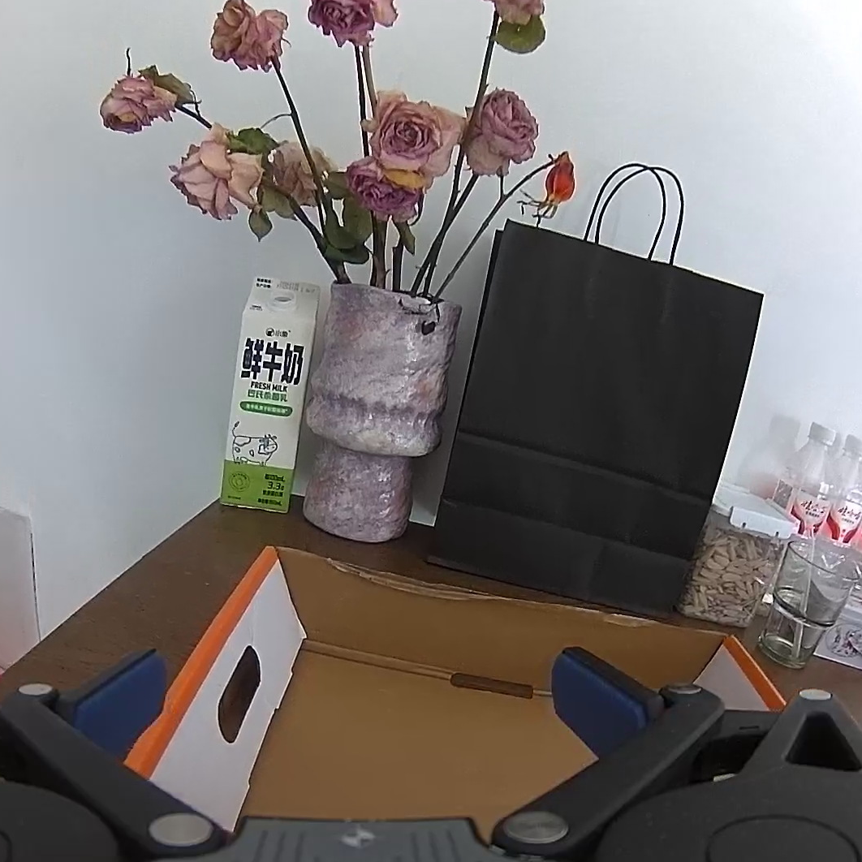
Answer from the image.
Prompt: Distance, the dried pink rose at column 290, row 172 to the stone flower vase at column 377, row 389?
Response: Approximately 22.7 centimeters

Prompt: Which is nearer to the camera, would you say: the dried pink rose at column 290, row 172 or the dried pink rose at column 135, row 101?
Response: The dried pink rose at column 135, row 101

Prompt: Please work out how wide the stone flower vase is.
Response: Approximately 12.7 centimeters

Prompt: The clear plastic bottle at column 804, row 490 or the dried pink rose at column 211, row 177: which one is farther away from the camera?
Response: The clear plastic bottle

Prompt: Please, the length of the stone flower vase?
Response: Approximately 24.1 centimeters

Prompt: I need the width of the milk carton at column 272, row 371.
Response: Approximately 7.0 centimeters

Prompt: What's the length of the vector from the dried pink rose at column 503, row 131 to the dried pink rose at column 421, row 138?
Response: Approximately 6.6 centimeters

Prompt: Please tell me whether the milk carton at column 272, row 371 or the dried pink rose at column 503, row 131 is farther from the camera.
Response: The milk carton

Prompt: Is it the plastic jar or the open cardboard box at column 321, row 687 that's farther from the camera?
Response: The plastic jar

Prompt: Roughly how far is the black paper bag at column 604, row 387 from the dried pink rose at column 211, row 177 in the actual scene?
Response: Approximately 37.9 centimeters

